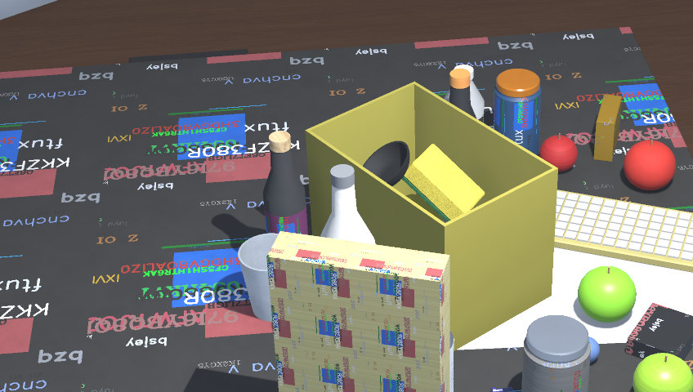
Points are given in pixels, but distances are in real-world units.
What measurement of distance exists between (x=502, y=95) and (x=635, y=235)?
12.16 inches

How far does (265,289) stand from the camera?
2.038 m

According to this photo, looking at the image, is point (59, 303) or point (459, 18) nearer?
point (59, 303)

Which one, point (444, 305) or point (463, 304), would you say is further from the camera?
point (463, 304)

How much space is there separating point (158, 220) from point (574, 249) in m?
0.640

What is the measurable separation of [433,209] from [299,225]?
201mm

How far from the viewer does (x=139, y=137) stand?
248.6 cm

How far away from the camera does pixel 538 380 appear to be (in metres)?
1.852

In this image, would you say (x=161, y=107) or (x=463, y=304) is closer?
(x=463, y=304)

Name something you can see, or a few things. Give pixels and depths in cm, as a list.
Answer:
- jar (518,107): 230.2 cm

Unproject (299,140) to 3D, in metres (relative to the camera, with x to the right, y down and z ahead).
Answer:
(-0.078, -0.092, 2.458)

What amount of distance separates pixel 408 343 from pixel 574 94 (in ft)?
3.021

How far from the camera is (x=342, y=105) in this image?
8.341 ft

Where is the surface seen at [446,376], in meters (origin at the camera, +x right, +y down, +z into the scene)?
(0.123, 0.221, 1.813)

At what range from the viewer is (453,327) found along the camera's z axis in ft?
6.528

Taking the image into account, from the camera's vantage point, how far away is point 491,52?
8.758 feet

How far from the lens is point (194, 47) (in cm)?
397.1

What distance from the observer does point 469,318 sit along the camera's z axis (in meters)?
2.002
